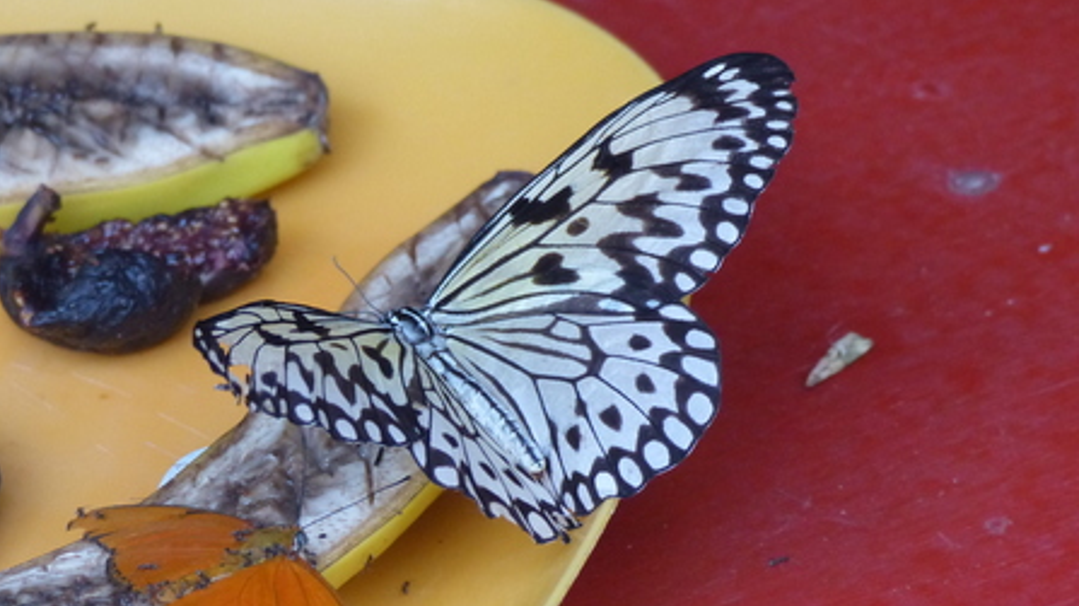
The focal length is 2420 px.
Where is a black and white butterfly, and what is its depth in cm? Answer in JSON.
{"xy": [546, 315], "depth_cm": 40.5}
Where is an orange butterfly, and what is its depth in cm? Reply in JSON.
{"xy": [247, 604], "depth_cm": 38.7}
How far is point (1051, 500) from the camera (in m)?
0.452
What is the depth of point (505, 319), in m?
0.410
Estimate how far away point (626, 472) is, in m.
0.397
